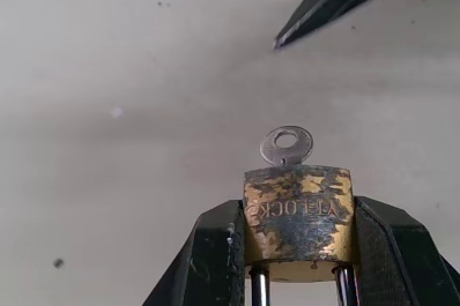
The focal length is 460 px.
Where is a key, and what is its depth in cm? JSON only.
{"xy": [286, 144], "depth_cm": 11.2}
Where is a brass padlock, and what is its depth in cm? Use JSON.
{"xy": [299, 222], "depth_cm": 9.0}
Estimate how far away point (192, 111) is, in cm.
19.4
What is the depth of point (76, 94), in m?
0.201
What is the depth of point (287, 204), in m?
0.092
